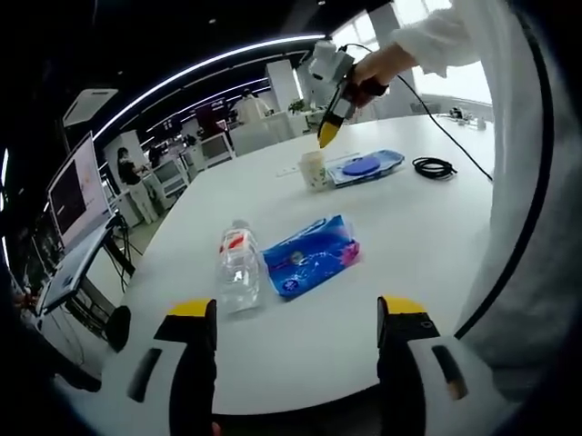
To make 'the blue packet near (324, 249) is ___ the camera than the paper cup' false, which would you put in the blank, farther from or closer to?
farther from
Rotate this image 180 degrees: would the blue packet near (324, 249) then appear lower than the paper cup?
no
